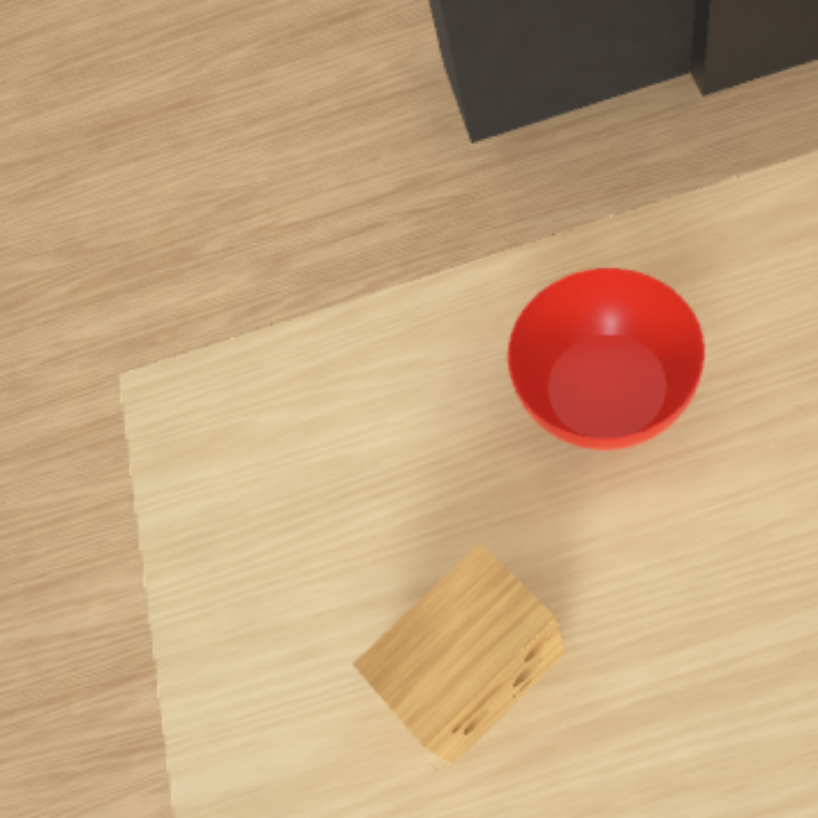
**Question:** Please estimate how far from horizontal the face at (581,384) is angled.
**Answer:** 0°

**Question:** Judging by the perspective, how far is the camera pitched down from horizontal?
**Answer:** 62°

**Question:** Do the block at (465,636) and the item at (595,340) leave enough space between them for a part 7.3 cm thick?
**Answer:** yes

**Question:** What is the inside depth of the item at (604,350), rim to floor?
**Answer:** 6.1 cm

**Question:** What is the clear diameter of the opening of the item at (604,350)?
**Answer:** 14.7 cm

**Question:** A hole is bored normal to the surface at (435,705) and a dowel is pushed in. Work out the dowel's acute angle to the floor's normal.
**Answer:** 0°

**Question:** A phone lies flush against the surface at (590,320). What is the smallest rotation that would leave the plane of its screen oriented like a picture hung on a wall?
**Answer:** 37°

